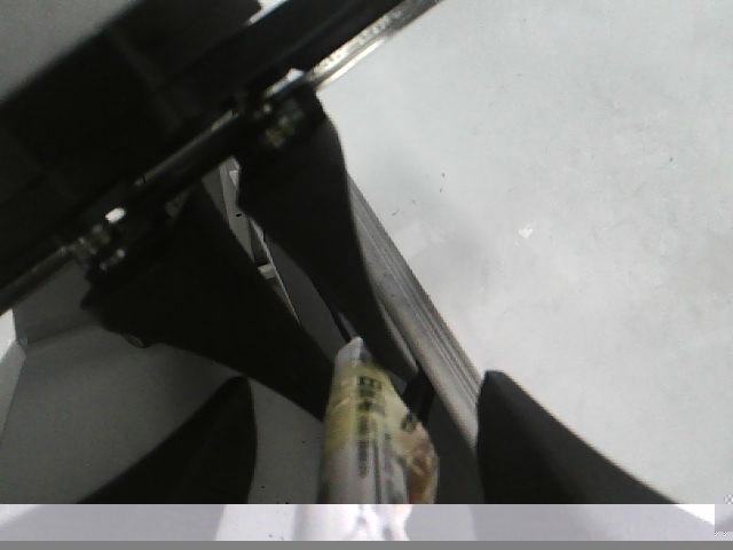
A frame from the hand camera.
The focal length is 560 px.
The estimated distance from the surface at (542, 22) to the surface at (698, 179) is 122 mm.
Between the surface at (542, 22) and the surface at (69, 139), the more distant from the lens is the surface at (542, 22).
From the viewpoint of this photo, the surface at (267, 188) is 124 mm away.
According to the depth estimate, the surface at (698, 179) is 240 mm from the camera.
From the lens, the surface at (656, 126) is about 255 mm away.
